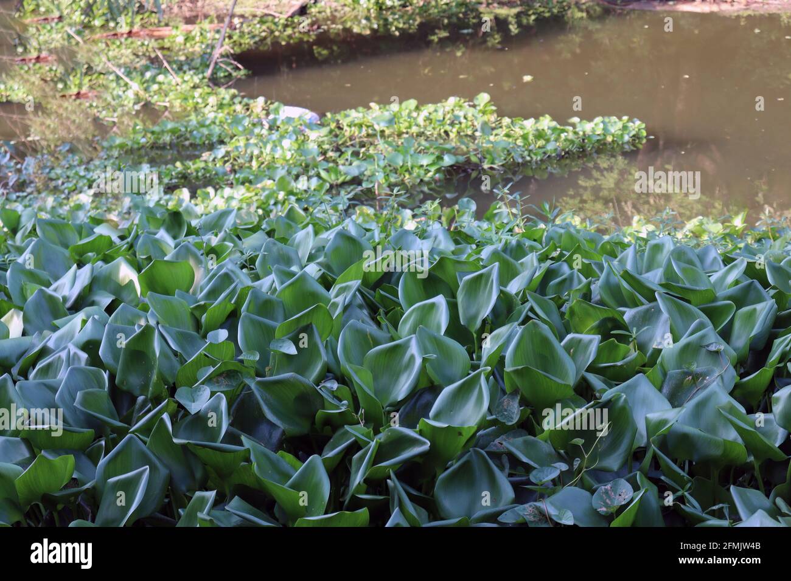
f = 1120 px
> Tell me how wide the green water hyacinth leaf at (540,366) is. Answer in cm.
13.0cm
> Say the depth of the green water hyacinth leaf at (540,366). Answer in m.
1.780m
